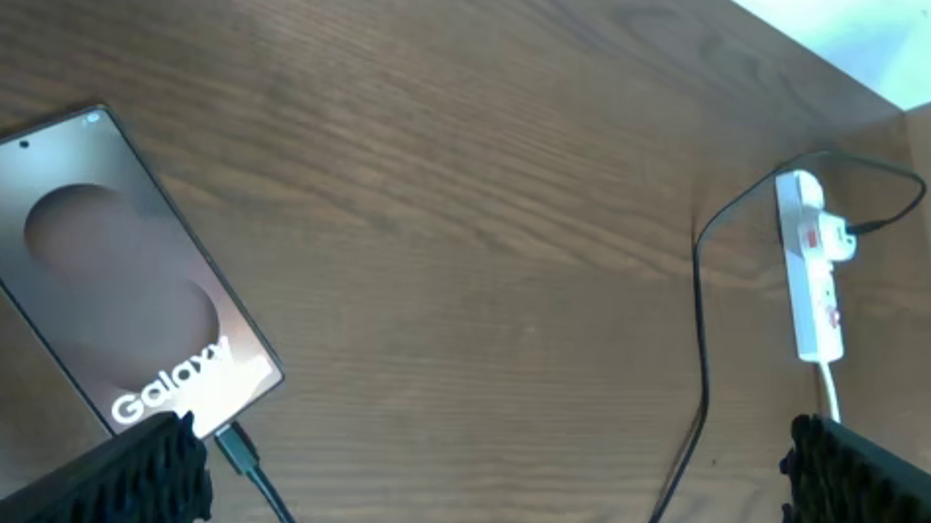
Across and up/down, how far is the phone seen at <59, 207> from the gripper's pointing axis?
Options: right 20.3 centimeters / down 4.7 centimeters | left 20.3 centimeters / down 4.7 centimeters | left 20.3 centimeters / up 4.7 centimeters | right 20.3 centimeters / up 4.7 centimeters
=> left 20.3 centimeters / down 4.7 centimeters
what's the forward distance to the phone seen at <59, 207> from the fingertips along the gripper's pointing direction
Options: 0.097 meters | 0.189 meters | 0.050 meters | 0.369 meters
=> 0.189 meters
